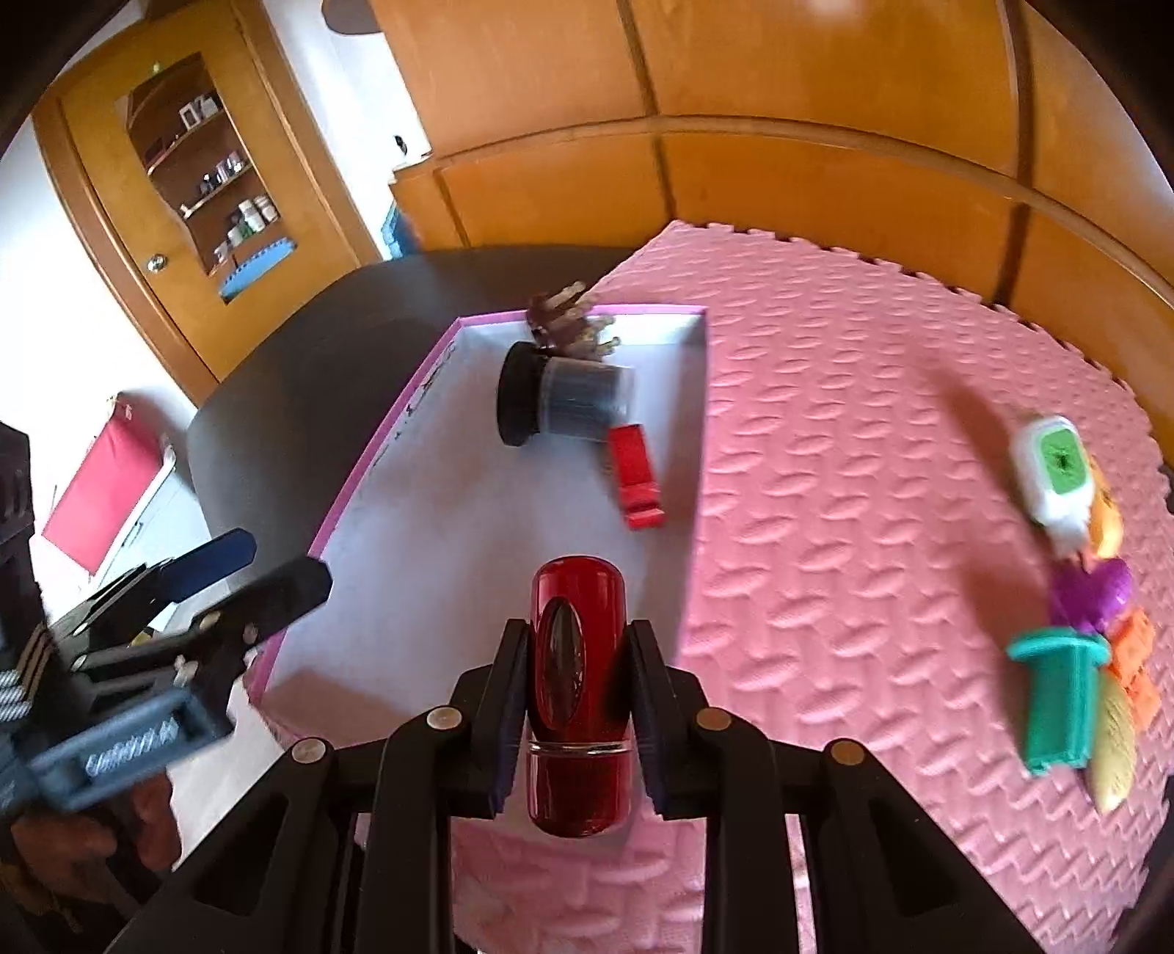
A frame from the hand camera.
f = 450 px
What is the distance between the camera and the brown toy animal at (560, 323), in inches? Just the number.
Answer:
9.5
